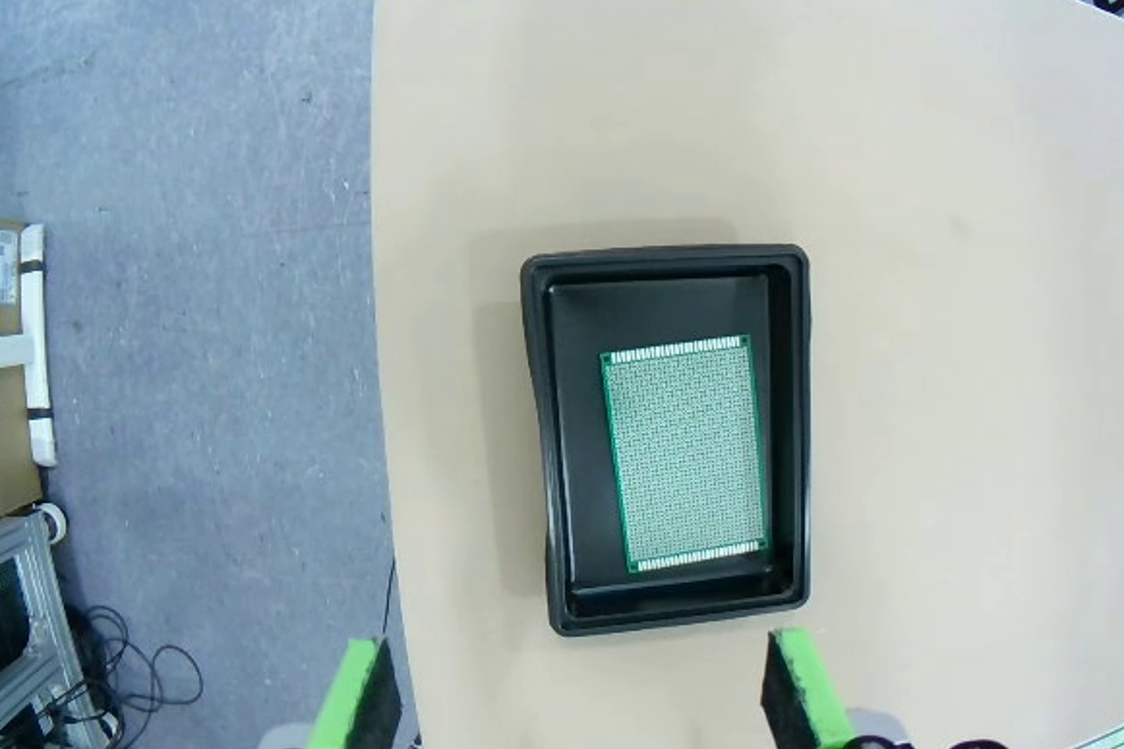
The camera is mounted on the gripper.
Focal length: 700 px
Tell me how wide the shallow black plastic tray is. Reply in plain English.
13.3 centimetres or so.

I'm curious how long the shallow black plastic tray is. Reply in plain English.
Somewhere around 18.8 centimetres.

